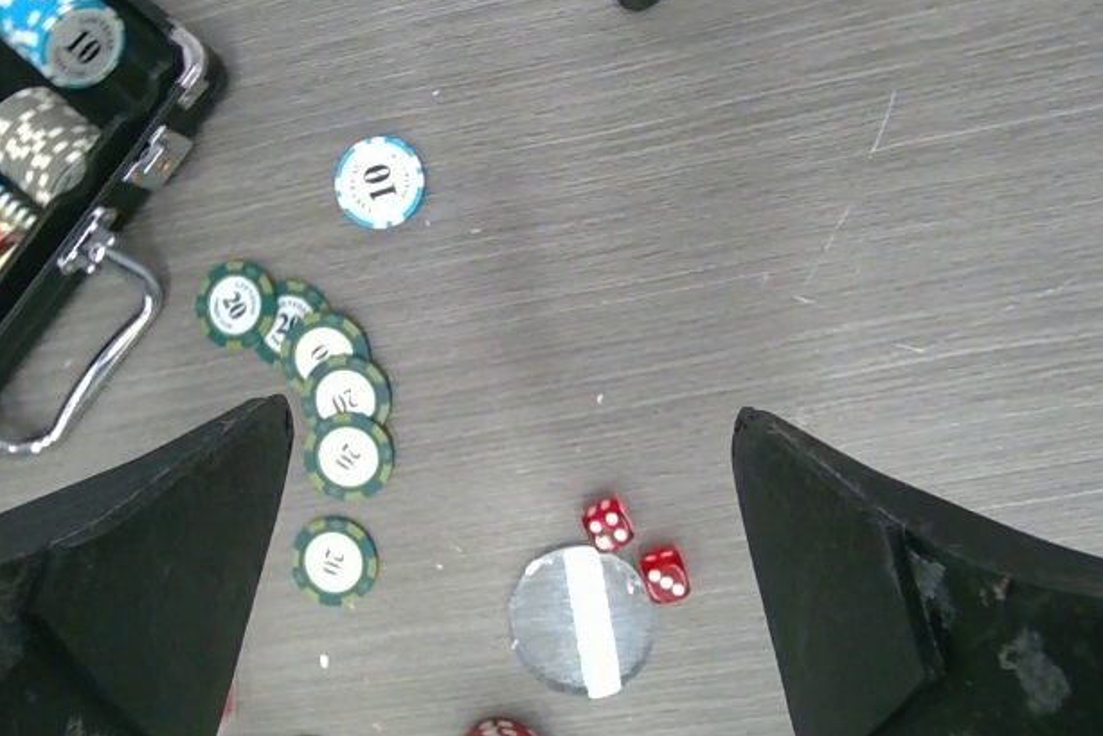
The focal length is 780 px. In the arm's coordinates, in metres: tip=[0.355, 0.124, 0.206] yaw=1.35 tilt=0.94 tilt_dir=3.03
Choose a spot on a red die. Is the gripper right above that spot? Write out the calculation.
Red die: pixel (666, 582)
Where the gripper would land: (576, 396)
Offset right in the picture ~ 0.038 m
Offset up in the picture ~ -0.075 m
Picture right, in the arm's axes = (cos(yaw), sin(yaw)) = (cos(1.35), sin(1.35)) = (0.219, 0.976)
Picture up, in the arm's axes = (-sin(yaw), cos(yaw)) = (-0.976, 0.219)
Move = offset right * picture right + offset up * picture up = 0.038 * (0.219, 0.976) + (-0.075) * (-0.976, 0.219) = (0.082, 0.021) m
Target = tip + move = (0.355, 0.124) + (0.082, 0.021) = (0.437, 0.145) m
Length of the move = sqrt(0.082**2 + 0.021**2) = 0.085 m
Lined up (within 0.02 m)? 0.085 >= 0.02, so no
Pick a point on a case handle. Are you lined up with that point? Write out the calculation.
Case handle: pixel (89, 252)
Where the gripper would land: (576, 396)
Offset right in the picture ~ -0.204 m
Offset up in the picture ~ 0.061 m
Picture right, in the arm's axes = (cos(yaw), sin(yaw)) = (cos(1.35), sin(1.35)) = (0.219, 0.976)
Picture up, in the arm's axes = (-sin(yaw), cos(yaw)) = (-0.976, 0.219)
Move = offset right * picture right + offset up * picture up = -0.204 * (0.219, 0.976) + 0.061 * (-0.976, 0.219) = (-0.104, -0.186) m
Target = tip + move = (0.355, 0.124) + (-0.104, -0.186) = (0.251, -0.062) m
Length of the move = sqrt((-0.104)**2 + (-0.186)**2) = 0.213 m
Lined up (within 0.02 m)? 0.213 >= 0.02, so no
